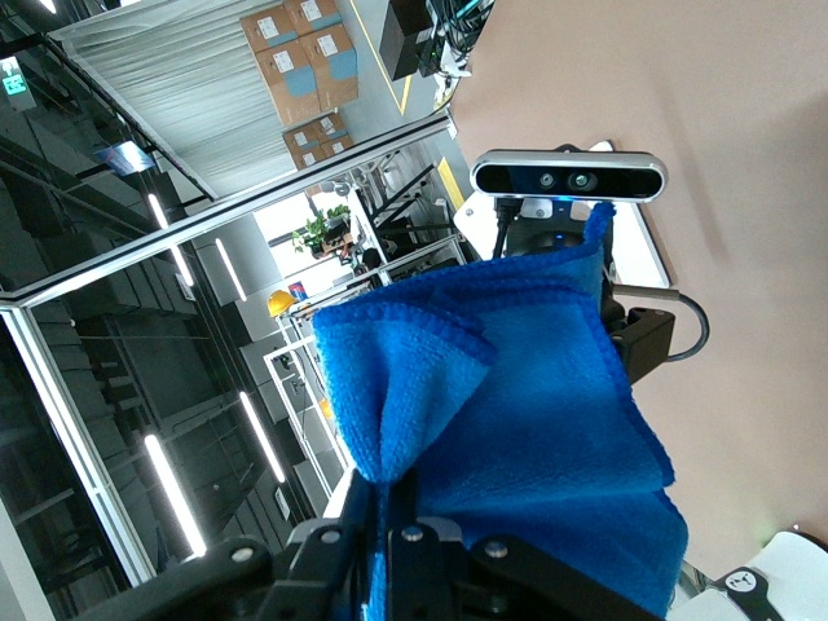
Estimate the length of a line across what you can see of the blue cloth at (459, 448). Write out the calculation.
Physical size ≈ 8.9 cm
Edge pixels: (361, 472), (635, 408)
Size in the image = √((635 - 361)² + (472 - 408)²) = 281 px
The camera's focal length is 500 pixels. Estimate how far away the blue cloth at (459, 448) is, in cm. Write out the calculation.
Depth = focal length · physical size / size in the image = 500 · 8.9 / 281 = 15.8 cm
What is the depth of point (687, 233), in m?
0.648
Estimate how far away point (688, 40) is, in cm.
53.4
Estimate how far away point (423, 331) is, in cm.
14.2
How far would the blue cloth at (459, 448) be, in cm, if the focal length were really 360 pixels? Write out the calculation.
Depth = focal length · physical size / size in the image = 360 · 8.9 / 281 = 11.4 cm
